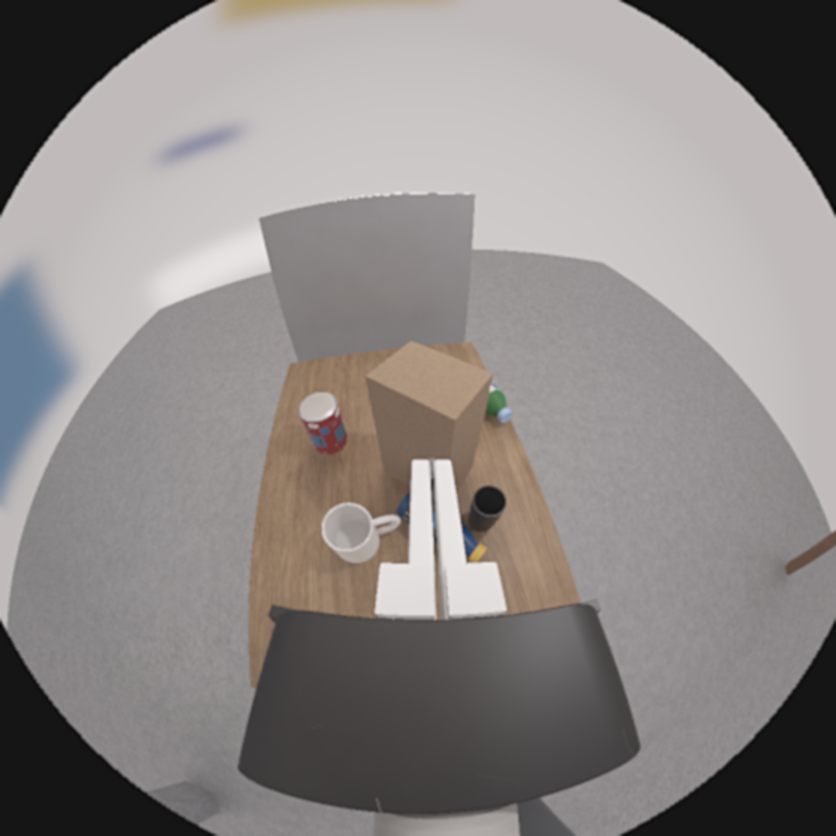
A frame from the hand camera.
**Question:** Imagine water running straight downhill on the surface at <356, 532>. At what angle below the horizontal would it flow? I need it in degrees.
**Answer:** 0

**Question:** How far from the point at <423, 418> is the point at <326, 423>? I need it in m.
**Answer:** 0.225

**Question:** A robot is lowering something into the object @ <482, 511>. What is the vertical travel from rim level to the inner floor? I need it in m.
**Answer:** 0.078

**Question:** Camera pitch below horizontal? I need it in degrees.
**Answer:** 48

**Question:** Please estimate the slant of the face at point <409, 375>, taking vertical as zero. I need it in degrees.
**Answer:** 90

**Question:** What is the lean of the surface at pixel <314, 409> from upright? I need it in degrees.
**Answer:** 89

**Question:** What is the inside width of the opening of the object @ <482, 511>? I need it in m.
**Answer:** 0.049

